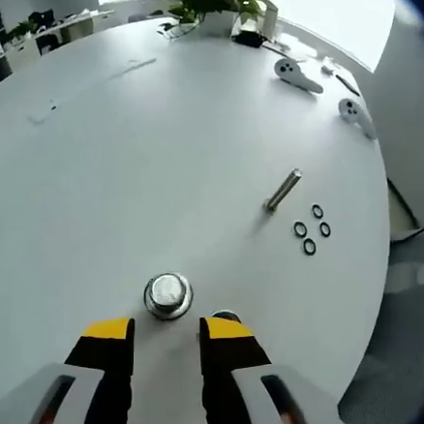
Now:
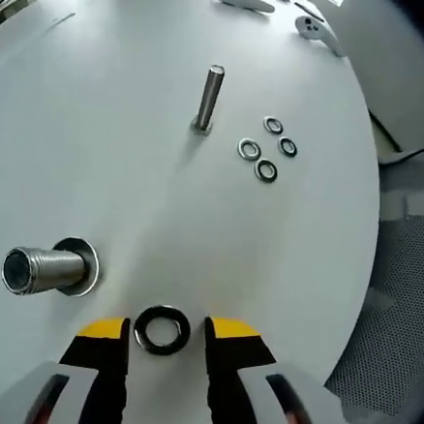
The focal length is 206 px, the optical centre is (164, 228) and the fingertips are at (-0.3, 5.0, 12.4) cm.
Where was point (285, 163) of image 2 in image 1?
[321, 241]
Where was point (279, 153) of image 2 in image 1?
[318, 233]
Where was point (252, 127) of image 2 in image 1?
[302, 210]
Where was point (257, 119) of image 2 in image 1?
[306, 205]
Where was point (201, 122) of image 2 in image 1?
[271, 204]
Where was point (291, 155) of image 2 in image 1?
[326, 236]
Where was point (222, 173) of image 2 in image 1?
[278, 245]
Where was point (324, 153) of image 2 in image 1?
[350, 235]
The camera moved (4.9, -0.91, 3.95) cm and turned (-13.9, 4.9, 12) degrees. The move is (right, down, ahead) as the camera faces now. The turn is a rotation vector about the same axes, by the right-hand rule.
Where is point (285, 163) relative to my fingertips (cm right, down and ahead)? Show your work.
Same point in image 1: (321, 241)
Lens distortion: too large to triangulate
Depth by eye ≈ 13.8 cm
Right of the camera ≈ 9.7 cm
Down from the camera ≈ -5.2 cm
Offset = (right, down, depth) − fingertips = (9.7, -5.2, 13.8) − (-0.3, 5.0, 12.4) = (10.0, -10.2, 1.4) cm
Would closing now pinch that exact spot? no
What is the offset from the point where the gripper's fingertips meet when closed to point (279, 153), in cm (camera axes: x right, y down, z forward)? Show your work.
Same point in image 1: (318, 233)
Lens distortion: too large to triangulate
Depth by eye ≈ 13.9 cm
Right of the camera ≈ 9.3 cm
Down from the camera ≈ -6.0 cm
Offset = (right, down, depth) − fingertips = (9.3, -6.0, 13.9) − (-0.3, 5.0, 12.4) = (9.6, -11.0, 1.5) cm
Would closing now pinch that exact spot? no
